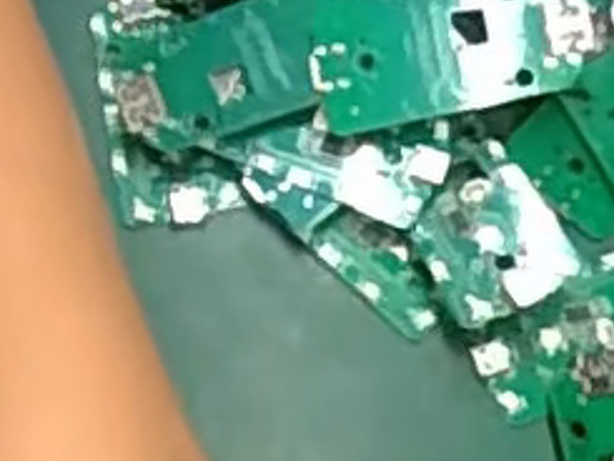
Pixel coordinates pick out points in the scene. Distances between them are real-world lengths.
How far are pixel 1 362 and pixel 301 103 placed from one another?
0.117 meters

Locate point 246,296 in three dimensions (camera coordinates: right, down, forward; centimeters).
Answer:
(-1.4, 1.6, 35.7)

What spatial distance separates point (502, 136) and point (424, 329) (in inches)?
1.98

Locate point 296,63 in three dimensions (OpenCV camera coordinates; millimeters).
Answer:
(-3, -40, 355)

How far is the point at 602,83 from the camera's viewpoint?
360 millimetres

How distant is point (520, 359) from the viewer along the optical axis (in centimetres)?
34.9

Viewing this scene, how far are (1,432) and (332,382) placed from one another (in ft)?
0.366

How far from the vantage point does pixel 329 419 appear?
352 mm

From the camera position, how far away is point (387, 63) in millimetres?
349

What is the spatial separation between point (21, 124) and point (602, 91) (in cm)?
14.5

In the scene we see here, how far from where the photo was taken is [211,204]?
36.1cm

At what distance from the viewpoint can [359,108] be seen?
0.350m

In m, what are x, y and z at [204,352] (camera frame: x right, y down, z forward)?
(-0.024, 0.029, 0.355)

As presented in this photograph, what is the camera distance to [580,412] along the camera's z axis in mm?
341

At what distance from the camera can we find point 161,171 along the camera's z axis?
0.361m

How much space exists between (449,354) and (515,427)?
0.072ft

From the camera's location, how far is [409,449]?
0.349 metres
